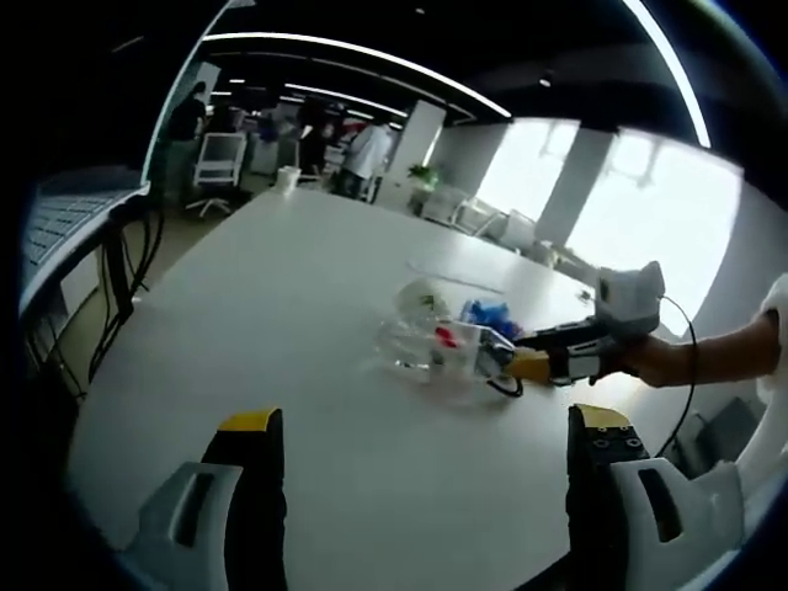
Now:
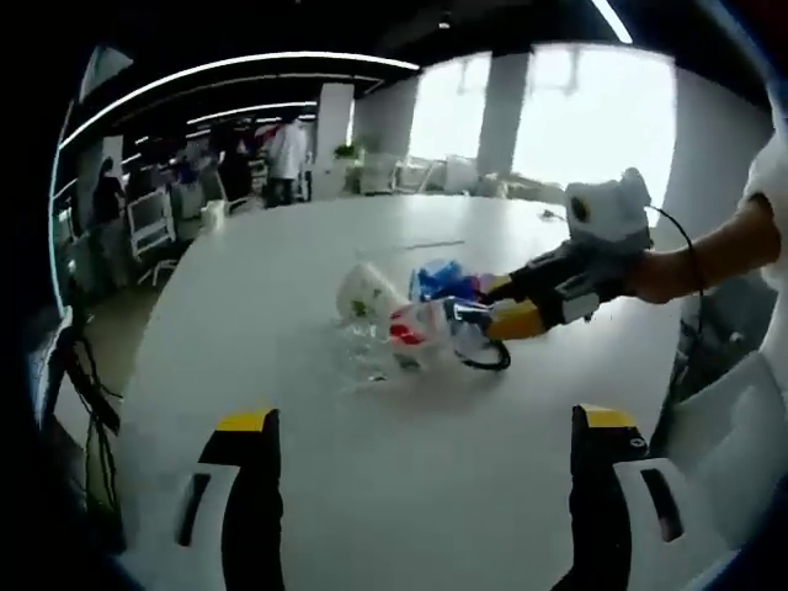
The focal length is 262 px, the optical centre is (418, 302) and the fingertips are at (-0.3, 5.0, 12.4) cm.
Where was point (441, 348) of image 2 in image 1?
[467, 363]
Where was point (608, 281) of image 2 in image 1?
[612, 352]
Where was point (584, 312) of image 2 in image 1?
[586, 372]
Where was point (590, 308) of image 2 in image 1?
[591, 370]
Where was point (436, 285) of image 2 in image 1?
[484, 317]
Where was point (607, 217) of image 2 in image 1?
[624, 300]
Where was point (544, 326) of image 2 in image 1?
[551, 374]
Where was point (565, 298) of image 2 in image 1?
[572, 356]
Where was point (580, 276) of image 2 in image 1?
[590, 343]
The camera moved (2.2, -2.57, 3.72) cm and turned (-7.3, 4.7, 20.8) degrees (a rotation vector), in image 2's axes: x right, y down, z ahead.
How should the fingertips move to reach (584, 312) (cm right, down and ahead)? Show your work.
In image 1: (586, 372)
Lens distortion: large, but it has little effect on this depth
Without the rotation = (586, 372) rotated by (7.3, -4.7, -20.8) degrees = (563, 279)
Parallax in y = 279 − 312 = -33 px
Pixels from centre = 279 − 302 = -23 px
Depth = (focal length × move down − pixels from centre × move ahead) / parallax = (262 × (-2.57) − (-23) × 3.72) / (-33) = (-673.34 − (-85.56)) / (-33) = -587.78 / (-33) = 17.8 cm
Right of the camera ≈ 13.2 cm
Down from the camera ≈ 0.8 cm
Offset = (right, down, depth) − fingertips = (13.2, 0.8, 17.8) − (-0.3, 5.0, 12.4) = (13.5, -4.2, 5.4) cm
If I closed now, would that point be between the fingertips? no
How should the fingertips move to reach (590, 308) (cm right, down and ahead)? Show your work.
In image 1: (591, 370)
Lens distortion: large, but it has little effect on this depth
Without the rotation = (591, 370) rotated by (7.3, -4.7, -20.8) degrees = (567, 276)
Parallax in y = 276 − 308 = -32 px
Pixels from centre = 276 − 302 = -26 px
Depth = (focal length × move down − pixels from centre × move ahead) / parallax = (262 × (-2.57) − (-26) × 3.72) / (-32) = (-673.34 − (-96.72)) / (-32) = -576.62 / (-32) = 18.0 cm
Right of the camera ≈ 14.0 cm
Down from the camera ≈ 0.5 cm
Offset = (right, down, depth) − fingertips = (14.0, 0.5, 18.0) − (-0.3, 5.0, 12.4) = (14.3, -4.5, 5.6) cm
If I closed now, would that point be between the fingertips? no
